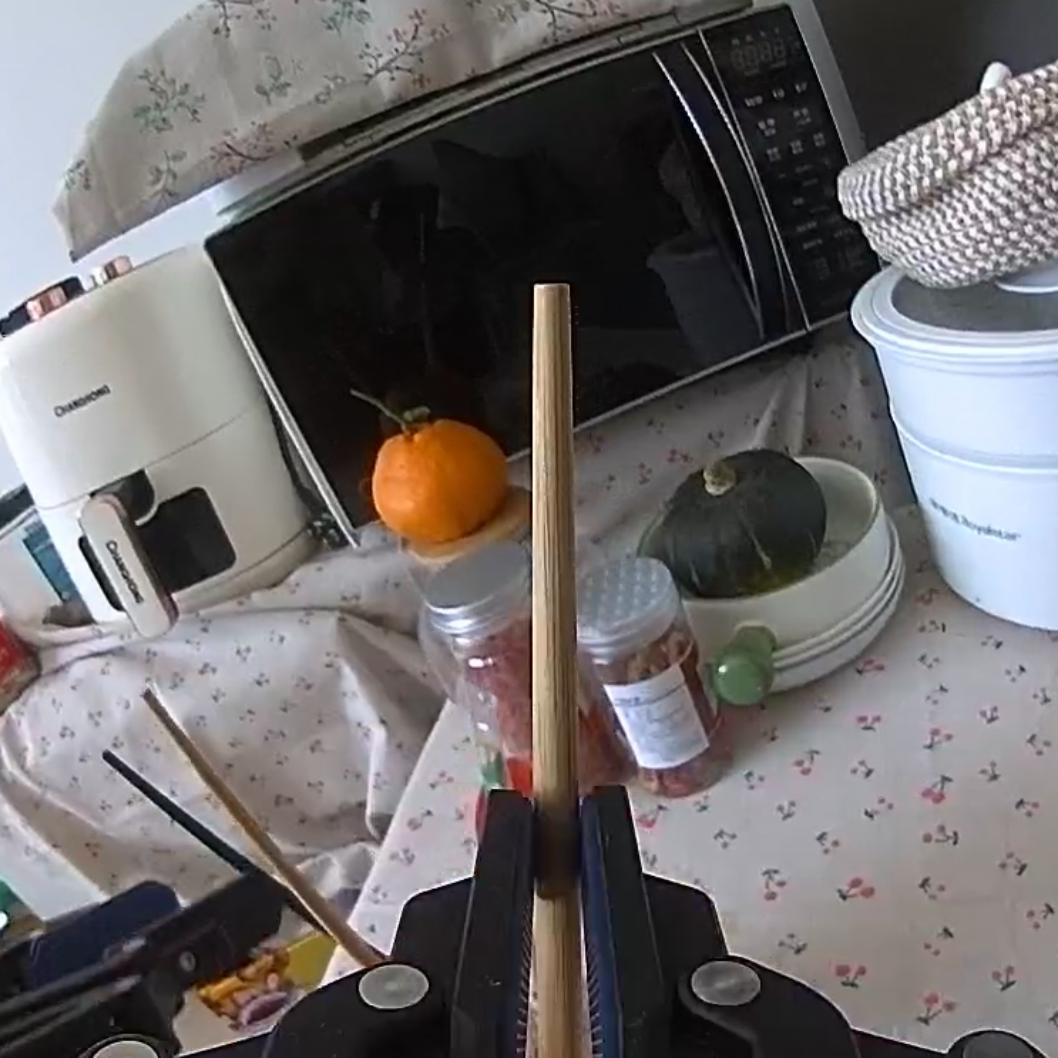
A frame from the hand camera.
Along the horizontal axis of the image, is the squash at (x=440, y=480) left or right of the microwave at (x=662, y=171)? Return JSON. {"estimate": "left"}
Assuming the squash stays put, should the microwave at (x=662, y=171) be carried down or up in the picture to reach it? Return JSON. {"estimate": "down"}
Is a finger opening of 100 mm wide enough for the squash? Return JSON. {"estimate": true}
